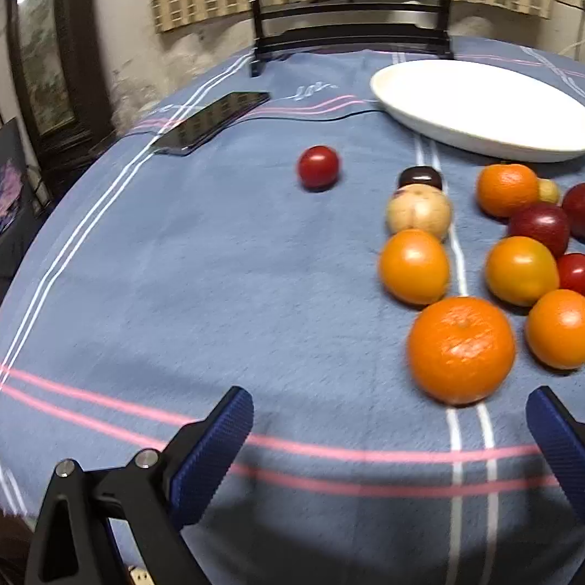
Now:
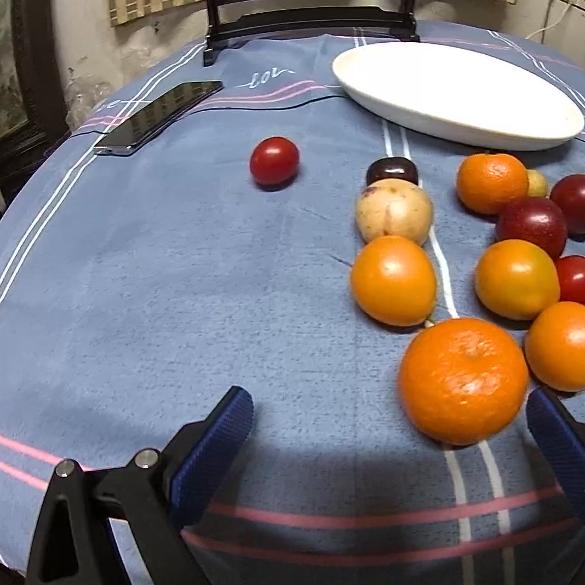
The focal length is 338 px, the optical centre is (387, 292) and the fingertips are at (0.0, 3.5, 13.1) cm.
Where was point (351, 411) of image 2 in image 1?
[371, 370]
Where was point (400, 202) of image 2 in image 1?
[423, 203]
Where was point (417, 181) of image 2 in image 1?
[442, 187]
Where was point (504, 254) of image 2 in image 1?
[509, 248]
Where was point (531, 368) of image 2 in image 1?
[530, 347]
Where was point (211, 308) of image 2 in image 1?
[260, 284]
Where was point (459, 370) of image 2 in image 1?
[449, 336]
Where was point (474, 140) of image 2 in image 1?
[497, 153]
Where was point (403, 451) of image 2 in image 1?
[411, 405]
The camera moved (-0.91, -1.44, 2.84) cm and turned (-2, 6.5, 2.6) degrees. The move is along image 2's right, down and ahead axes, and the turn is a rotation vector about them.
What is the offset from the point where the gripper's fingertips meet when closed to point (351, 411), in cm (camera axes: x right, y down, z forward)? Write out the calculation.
In image 1: (371, 370)
Lens distortion: too large to triangulate
Depth by eye ≈ 12.3 cm
Right of the camera ≈ -1.4 cm
Down from the camera ≈ 4.6 cm
From the fingertips = (right, down, depth) - fingertips = (-1.4, 4.6, 12.3) - (0.0, 3.5, 13.1) = (-1.4, 1.1, -0.8) cm
Is that point where the fingertips would close? yes
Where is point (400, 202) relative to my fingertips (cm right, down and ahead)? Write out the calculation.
In image 1: (423, 203)
Lens distortion: too large to triangulate
Depth by eye ≈ 15.8 cm
Right of the camera = (x - centre x) * depth / focal length = (400 - 387) * 15.8 / 338 = 0.6 cm
Down from the camera = (y - centre y) * depth / focal length = (202 - 292) * 15.8 / 338 = -4.2 cm
From the fingertips = (right, down, depth) - fingertips = (0.6, -4.2, 15.8) - (0.0, 3.5, 13.1) = (0.6, -7.7, 2.7) cm
Is that point where the fingertips would close? no
